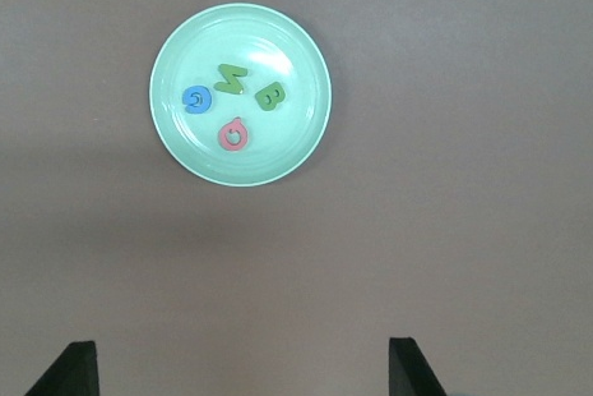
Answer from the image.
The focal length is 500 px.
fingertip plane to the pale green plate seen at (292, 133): 408mm.
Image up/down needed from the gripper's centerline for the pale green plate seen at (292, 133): Up.
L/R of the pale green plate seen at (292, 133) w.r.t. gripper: Right.
